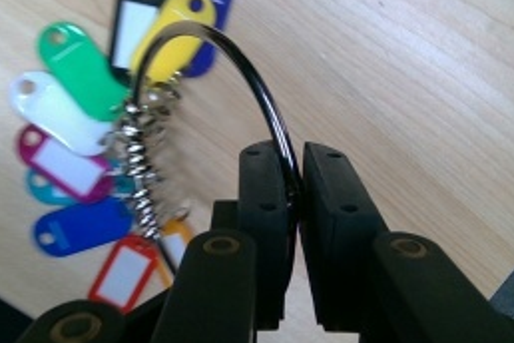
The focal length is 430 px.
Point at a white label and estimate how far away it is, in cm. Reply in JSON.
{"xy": [76, 172], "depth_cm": 19.3}
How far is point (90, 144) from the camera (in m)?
0.19
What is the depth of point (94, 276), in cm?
20.5
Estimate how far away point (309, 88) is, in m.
0.20
